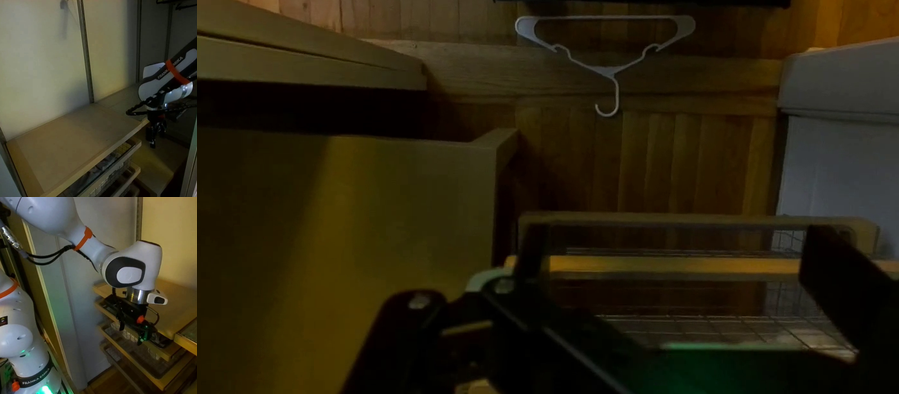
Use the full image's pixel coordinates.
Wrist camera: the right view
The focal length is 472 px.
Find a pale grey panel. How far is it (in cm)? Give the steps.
Position in the image: (884, 178)
Edge pixels: (884, 252), (894, 126)
Span in the image = √((894 − 884)² + (252 − 126)²) = 126 px
Actual span ≈ 20.7 cm
Depth = focal length × actual span ÷ span in the image = 472 × 20.7 ÷ 126 = 77.5 cm
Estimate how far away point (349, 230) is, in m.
0.709
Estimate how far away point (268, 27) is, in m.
0.443
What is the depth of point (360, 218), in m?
0.707
